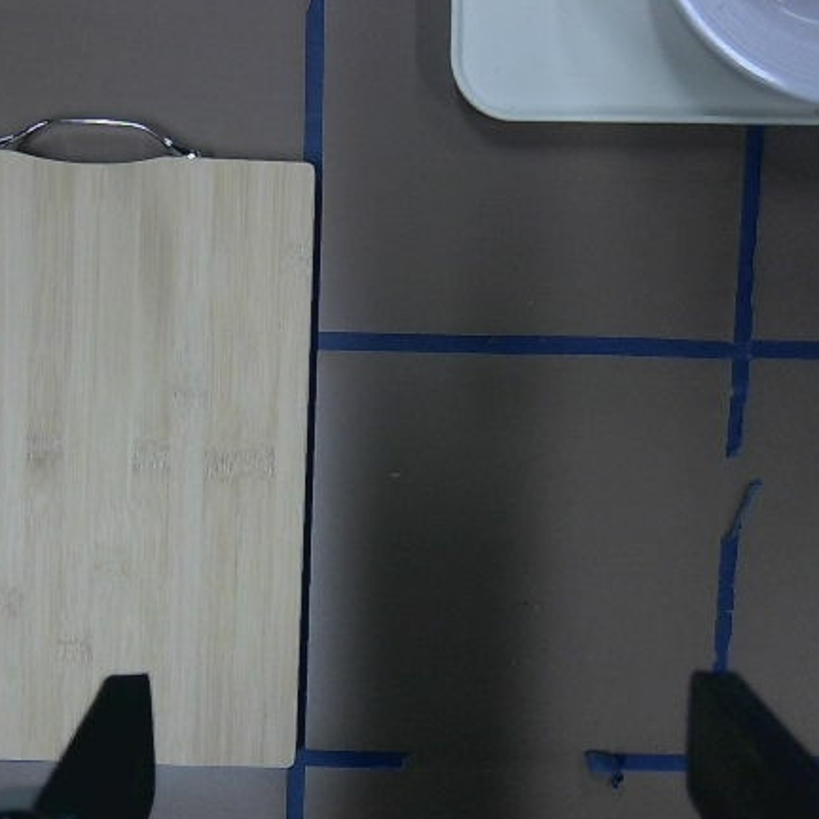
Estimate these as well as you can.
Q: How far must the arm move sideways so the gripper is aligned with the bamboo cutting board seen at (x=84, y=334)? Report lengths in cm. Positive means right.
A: -15.2
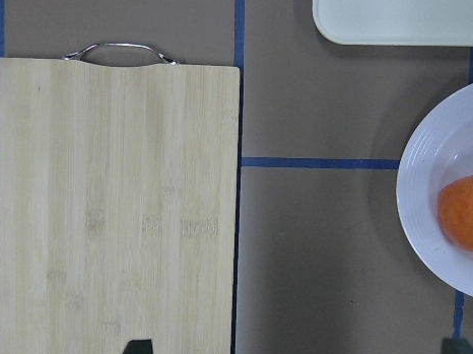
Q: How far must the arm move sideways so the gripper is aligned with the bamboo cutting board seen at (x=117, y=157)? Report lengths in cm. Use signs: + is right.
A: -15.3
